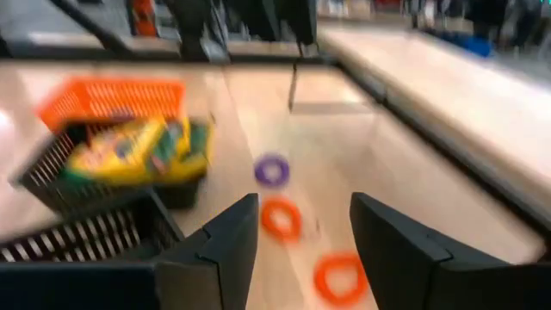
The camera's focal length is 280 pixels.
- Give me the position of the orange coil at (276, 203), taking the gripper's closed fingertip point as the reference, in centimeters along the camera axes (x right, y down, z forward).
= [-1.1, 3.5, 21.0]
